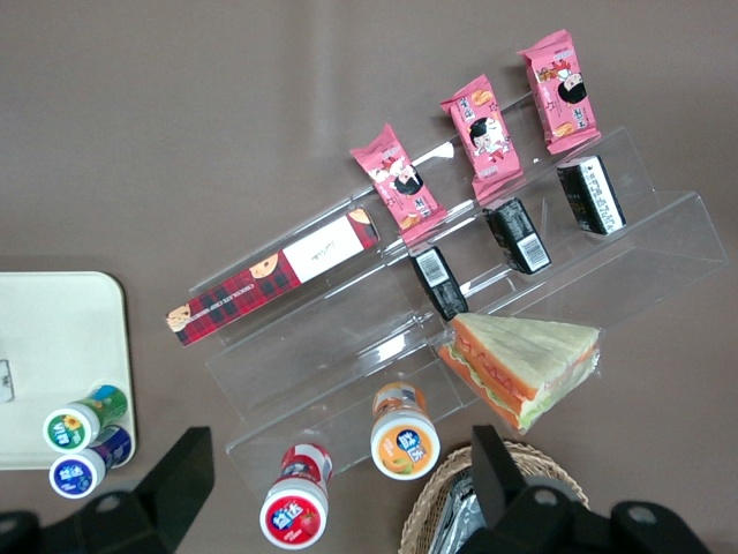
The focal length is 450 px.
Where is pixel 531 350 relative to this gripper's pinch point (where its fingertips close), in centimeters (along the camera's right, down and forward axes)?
(13.7, 0.6, 20.5)

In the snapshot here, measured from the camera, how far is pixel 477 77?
537 millimetres

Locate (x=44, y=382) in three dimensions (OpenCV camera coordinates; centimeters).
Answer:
(-43.8, 14.0, 58.5)

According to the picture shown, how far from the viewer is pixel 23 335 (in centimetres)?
57.6

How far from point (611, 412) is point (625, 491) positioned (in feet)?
0.39

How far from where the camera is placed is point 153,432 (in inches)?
23.51

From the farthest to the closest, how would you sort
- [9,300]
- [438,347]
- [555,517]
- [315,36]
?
1. [9,300]
2. [315,36]
3. [438,347]
4. [555,517]

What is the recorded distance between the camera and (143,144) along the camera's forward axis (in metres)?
0.55

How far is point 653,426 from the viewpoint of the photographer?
59.7 cm

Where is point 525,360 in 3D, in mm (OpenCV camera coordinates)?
(118, 65, 347)

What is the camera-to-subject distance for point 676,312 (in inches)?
22.71

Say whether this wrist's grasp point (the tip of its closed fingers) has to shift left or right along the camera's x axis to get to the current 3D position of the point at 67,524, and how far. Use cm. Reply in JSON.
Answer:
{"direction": "left", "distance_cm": 5.4}

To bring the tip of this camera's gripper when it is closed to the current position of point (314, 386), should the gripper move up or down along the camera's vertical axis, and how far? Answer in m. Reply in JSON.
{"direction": "down", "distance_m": 0.090}

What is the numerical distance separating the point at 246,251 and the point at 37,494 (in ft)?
1.49

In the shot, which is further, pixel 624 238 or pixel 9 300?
pixel 9 300

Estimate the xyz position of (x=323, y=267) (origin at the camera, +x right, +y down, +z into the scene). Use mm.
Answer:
(-52, -11, 457)

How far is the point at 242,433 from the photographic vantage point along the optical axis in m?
0.45

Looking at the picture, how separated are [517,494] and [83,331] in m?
0.63

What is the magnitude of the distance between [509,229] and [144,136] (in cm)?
44.9

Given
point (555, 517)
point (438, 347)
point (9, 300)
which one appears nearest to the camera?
point (555, 517)

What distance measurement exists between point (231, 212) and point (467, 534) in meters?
0.50

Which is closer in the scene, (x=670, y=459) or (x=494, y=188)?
(x=494, y=188)

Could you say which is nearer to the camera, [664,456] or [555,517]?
[555,517]

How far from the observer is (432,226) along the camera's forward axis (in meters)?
0.50

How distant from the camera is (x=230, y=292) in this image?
0.46 meters

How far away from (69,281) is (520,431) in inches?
22.24

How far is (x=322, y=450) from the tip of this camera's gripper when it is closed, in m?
0.31
